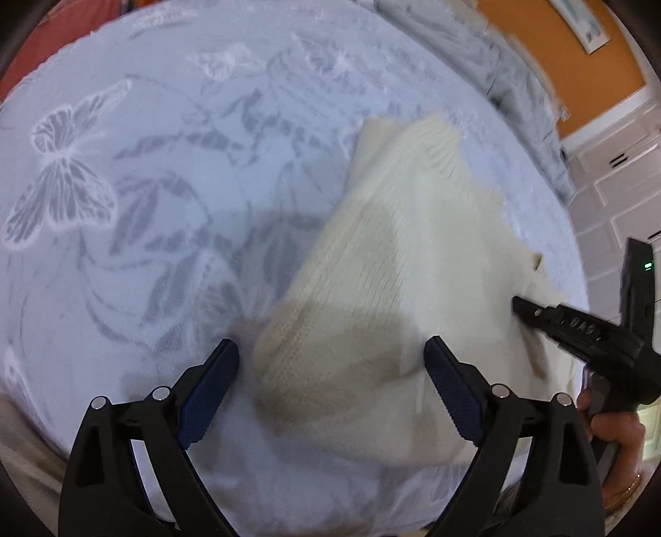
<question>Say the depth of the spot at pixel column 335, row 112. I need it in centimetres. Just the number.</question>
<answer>18.4</answer>
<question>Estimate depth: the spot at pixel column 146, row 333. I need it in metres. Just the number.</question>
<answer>0.086</answer>
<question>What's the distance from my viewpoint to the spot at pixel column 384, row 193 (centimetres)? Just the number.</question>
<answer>12.8</answer>
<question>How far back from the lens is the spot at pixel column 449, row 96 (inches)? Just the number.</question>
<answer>15.5</answer>
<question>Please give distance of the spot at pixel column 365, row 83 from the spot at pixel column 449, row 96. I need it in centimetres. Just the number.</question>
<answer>30.0</answer>
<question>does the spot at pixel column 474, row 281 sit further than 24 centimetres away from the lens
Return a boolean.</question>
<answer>False</answer>
